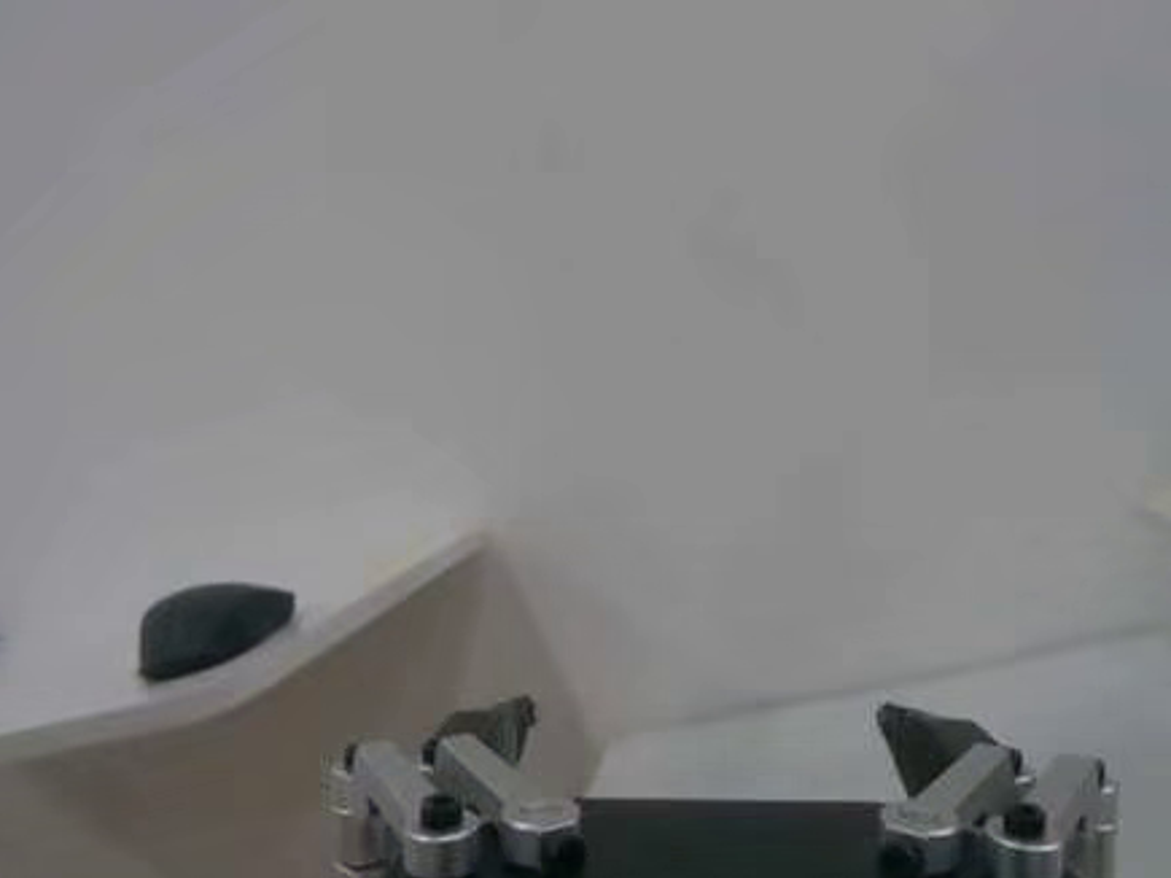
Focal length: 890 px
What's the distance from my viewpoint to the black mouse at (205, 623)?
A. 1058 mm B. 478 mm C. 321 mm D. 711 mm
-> B
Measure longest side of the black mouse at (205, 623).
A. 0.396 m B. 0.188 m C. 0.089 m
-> C
